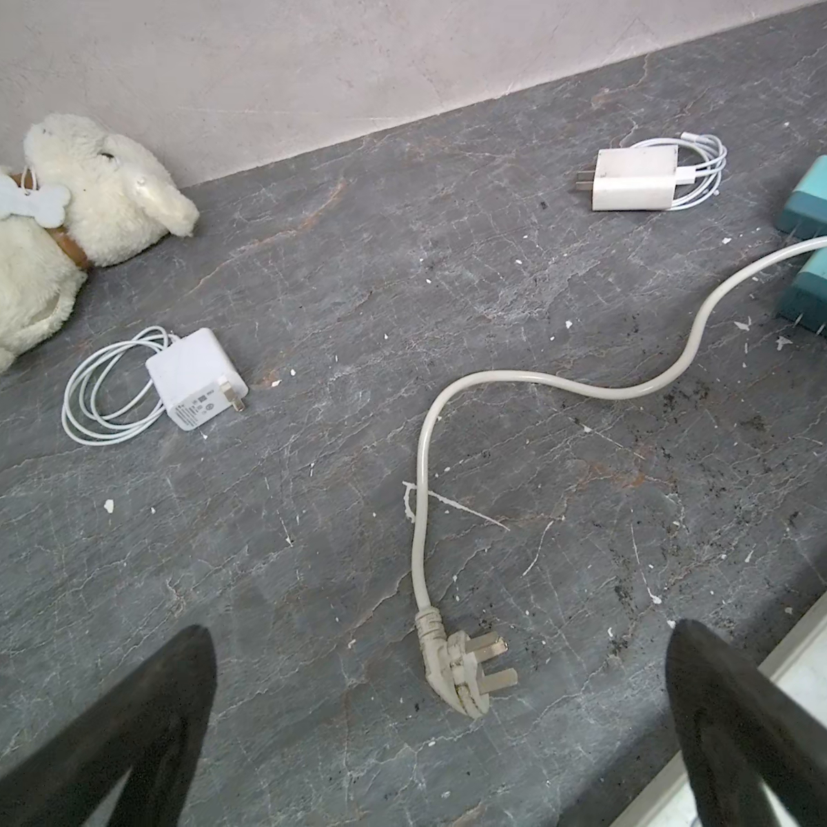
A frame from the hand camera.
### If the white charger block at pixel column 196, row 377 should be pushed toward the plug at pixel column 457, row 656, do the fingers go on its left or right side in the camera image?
left

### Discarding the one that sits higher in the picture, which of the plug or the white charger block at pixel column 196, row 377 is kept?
the plug

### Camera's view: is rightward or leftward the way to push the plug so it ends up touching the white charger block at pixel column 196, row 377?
leftward

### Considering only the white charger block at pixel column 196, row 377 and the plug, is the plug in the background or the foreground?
the foreground

